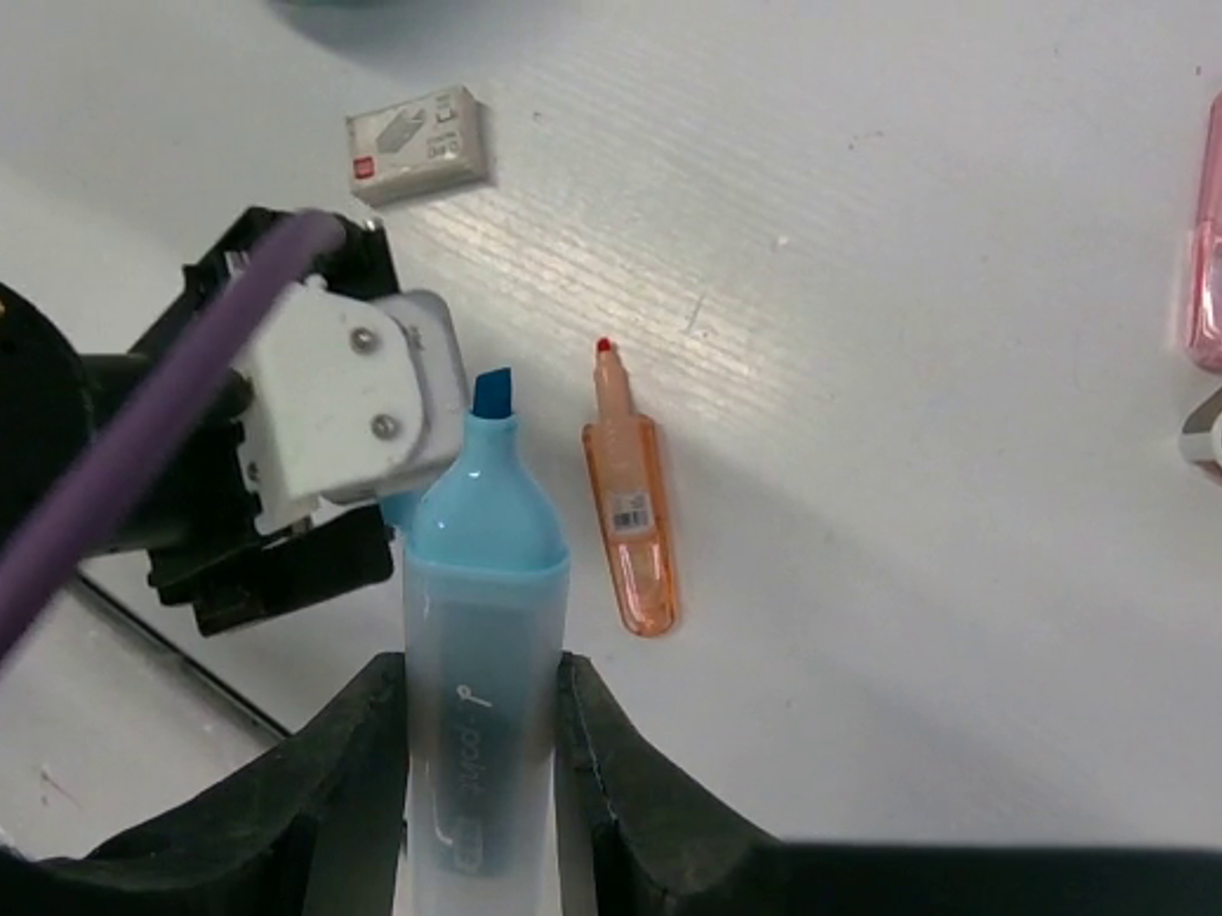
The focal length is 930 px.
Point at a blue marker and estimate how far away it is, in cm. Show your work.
Pixel: (483, 554)
Edges: (408, 656), (559, 656)
Apparent span = 559 - 408 = 151 px
Actual span ≈ 2.3 cm
Depth = focal length * actual span / apparent span = 930 * 2.3 / 151 = 14.2 cm
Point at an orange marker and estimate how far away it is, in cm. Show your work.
Pixel: (625, 469)
Edges: (606, 339), (648, 633)
Apparent span = sqrt((648 - 606)^2 + (633 - 339)^2) = 297 px
Actual span ≈ 11.2 cm
Depth = focal length * actual span / apparent span = 930 * 11.2 / 297 = 35.1 cm
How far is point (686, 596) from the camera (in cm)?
35.4
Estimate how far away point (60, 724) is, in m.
0.460
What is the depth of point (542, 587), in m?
0.132
